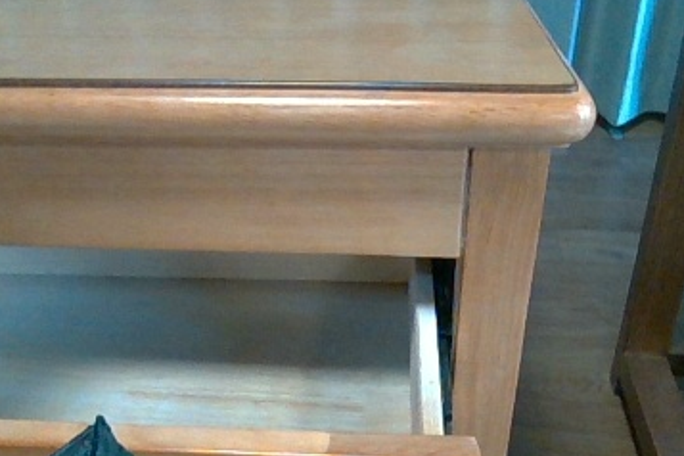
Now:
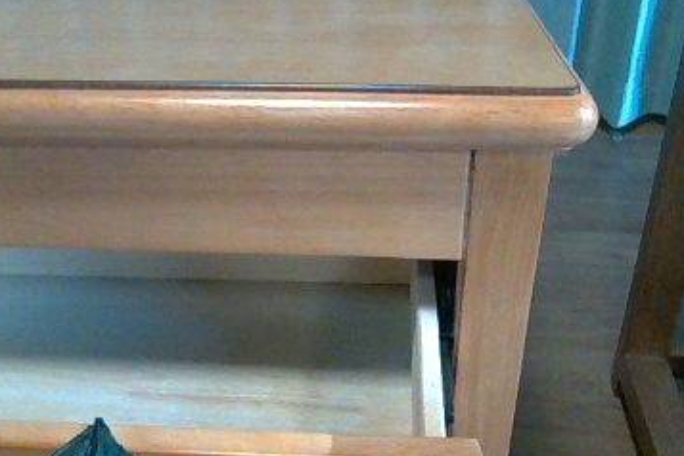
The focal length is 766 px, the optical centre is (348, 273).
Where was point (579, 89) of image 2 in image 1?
[577, 86]
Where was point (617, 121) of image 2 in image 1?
[617, 119]
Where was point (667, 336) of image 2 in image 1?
[666, 334]
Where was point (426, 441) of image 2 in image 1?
[424, 439]
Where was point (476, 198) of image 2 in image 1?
[474, 196]
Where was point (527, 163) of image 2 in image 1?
[525, 161]
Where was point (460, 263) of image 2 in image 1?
[458, 261]
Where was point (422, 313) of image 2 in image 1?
[420, 311]
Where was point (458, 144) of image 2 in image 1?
[456, 142]
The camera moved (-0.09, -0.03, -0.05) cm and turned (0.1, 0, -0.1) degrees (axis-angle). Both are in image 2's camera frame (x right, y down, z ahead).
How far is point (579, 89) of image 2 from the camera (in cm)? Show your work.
In image 1: (577, 86)
Lens distortion: small
With the camera's turn undone = (577, 86) rotated by (-0.1, 0, 0.1) degrees = (577, 88)
Disparity in x = 577 - 579 = -2 px, too small to triangulate
Depth by eye ≈ 34.2 cm
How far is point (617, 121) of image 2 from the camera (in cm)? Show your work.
In image 1: (617, 119)
Lens distortion: small
With the camera's turn undone = (617, 119) rotated by (-0.1, 0, 0.1) degrees = (617, 121)
Disparity in x = 617 - 617 = 0 px, too small to triangulate
Depth by eye ≈ 168.4 cm
